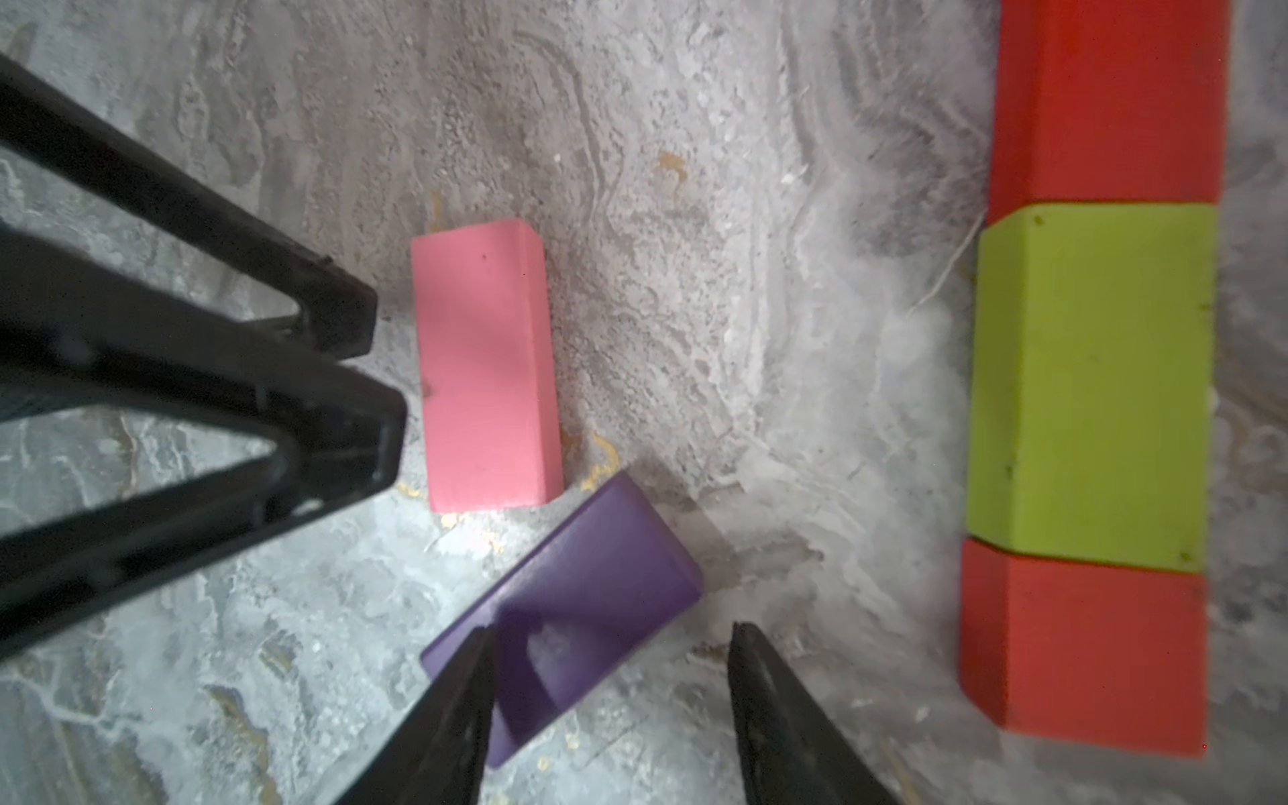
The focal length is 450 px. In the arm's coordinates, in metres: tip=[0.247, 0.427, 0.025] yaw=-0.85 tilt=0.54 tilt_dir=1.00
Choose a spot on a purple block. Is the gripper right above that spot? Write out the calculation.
Purple block: at (606, 582)
Where the gripper would land: (621, 654)
Error right in the picture ≈ -0.002 m
Error up in the picture ≈ 0.015 m
Picture right, in the arm's axes = (cos(yaw), sin(yaw)) = (cos(-0.85), sin(-0.85)) = (0.660, -0.751)
Picture up, in the arm's axes = (-sin(yaw), cos(yaw)) = (0.751, 0.660)
Move = error right * picture right + error up * picture up = -0.002 * (0.660, -0.751) + 0.015 * (0.751, 0.660) = (0.010, 0.011) m
Target = tip + move = (0.247, 0.427) + (0.010, 0.011) = (0.257, 0.438) m
Length of the move = sqrt(0.010^2 + 0.011^2) = 0.015 m
Lined up (within 0.02 m)? 0.015 < 0.02, so yes
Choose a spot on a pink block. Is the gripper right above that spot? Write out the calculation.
Pink block: at (494, 462)
Where the gripper would land: (621, 654)
Error right in the picture ≈ -0.028 m
Error up in the picture ≈ 0.038 m
Picture right, in the arm's axes = (cos(yaw), sin(yaw)) = (cos(-0.85), sin(-0.85)) = (0.660, -0.751)
Picture up, in the arm's axes = (-sin(yaw), cos(yaw)) = (0.751, 0.660)
Move = error right * picture right + error up * picture up = -0.028 * (0.660, -0.751) + 0.038 * (0.751, 0.660) = (0.010, 0.046) m
Target = tip + move = (0.247, 0.427) + (0.010, 0.046) = (0.257, 0.473) m
Length of the move = sqrt(0.010^2 + 0.046^2) = 0.047 m
Lined up (within 0.02 m)? 0.047 >= 0.02, so no
